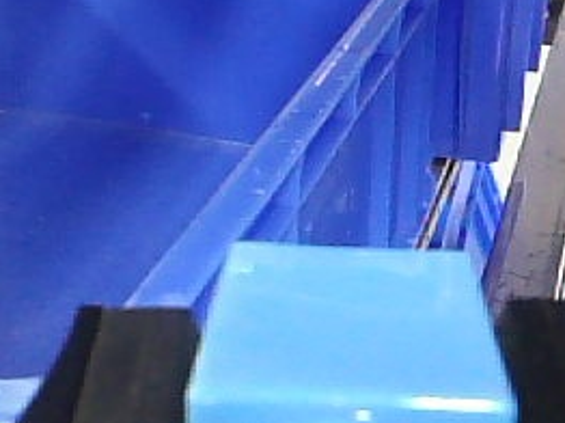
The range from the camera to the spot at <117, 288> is 54.8 centimetres.
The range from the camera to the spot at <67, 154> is 66.3 centimetres.
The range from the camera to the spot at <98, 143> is 67.6 centimetres.
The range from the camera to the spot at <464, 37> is 61.5 centimetres.
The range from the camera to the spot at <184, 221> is 59.6 centimetres.
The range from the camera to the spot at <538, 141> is 63.5 centimetres.
